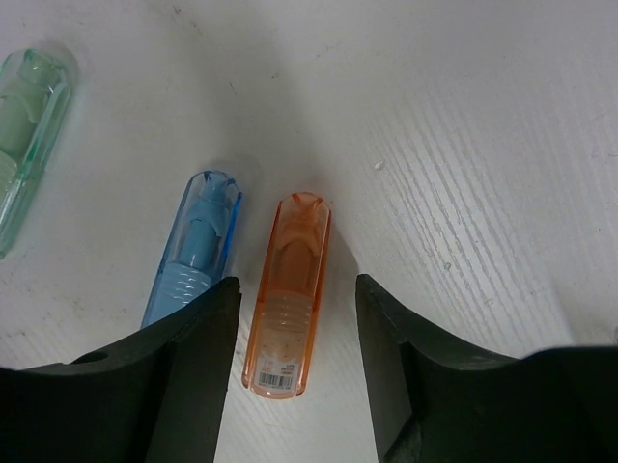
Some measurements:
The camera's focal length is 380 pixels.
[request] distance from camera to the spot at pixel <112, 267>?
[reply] 15.6 centimetres, roughly.
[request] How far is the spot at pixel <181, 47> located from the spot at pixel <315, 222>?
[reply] They're about 7.9 centimetres apart.
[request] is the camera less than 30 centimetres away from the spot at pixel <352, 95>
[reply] yep
